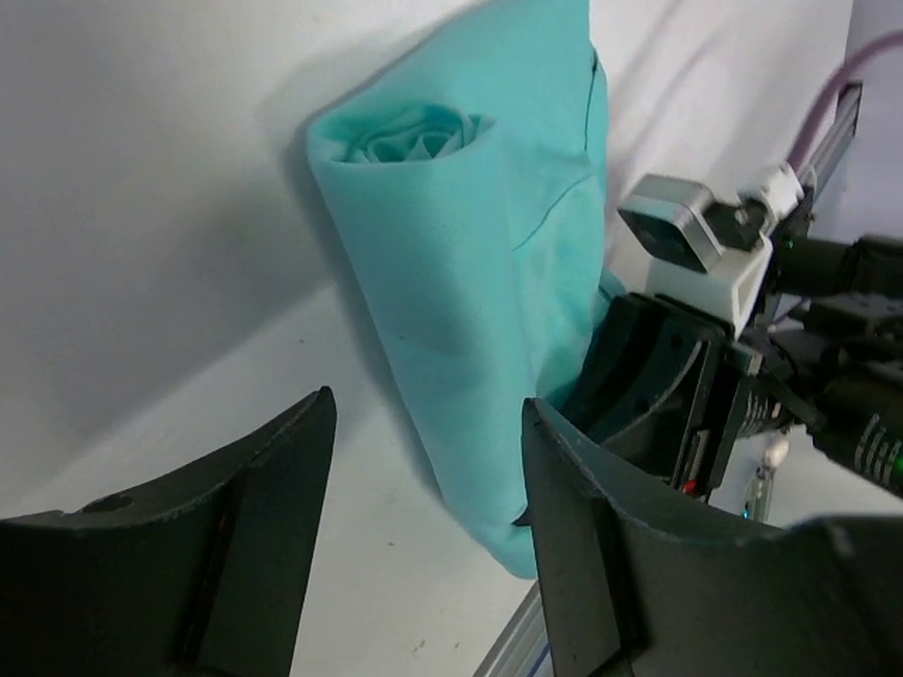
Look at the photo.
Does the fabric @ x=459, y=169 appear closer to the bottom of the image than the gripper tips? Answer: no
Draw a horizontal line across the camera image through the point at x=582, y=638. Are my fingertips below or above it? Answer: above
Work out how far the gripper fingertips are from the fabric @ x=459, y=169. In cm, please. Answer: 6.6 cm
